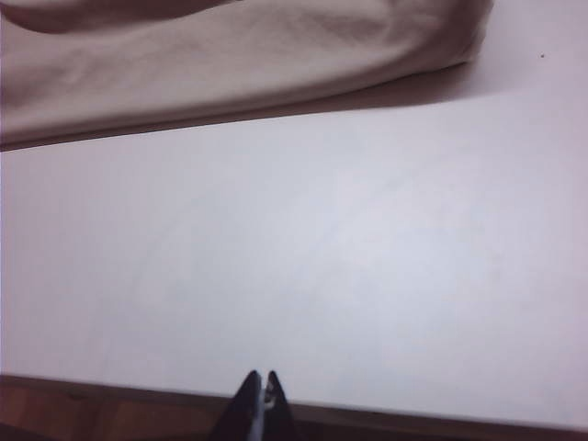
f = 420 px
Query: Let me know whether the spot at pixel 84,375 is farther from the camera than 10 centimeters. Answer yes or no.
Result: yes
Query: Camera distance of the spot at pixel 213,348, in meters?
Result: roughly 0.175 meters
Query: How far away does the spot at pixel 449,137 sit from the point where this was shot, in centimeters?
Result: roughly 21.1 centimeters
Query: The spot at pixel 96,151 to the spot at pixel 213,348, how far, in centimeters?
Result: roughly 20.2 centimeters
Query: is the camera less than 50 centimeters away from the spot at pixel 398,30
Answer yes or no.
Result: yes
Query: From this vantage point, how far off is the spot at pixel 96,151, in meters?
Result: roughly 0.307 meters
